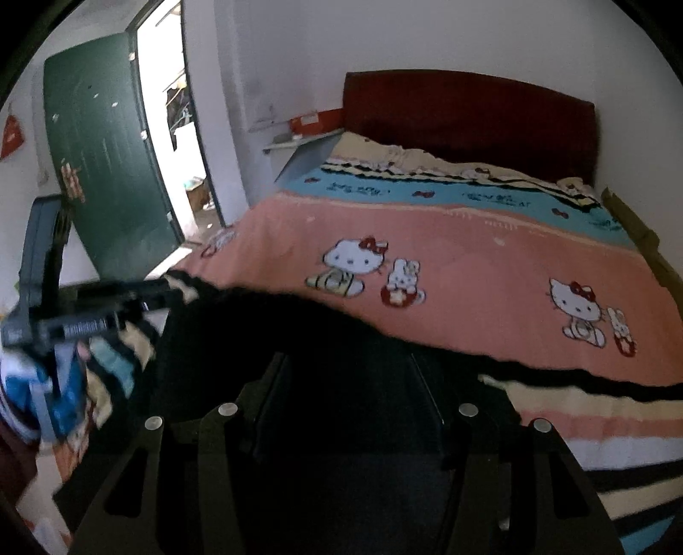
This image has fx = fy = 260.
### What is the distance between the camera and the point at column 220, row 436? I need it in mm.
65 mm

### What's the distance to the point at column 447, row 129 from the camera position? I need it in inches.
43.5 in

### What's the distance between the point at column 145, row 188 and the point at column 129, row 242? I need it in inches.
16.7 in

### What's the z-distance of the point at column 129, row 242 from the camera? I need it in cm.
143.5 cm

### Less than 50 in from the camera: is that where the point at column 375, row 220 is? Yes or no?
yes

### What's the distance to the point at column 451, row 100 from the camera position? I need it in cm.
100.3 cm

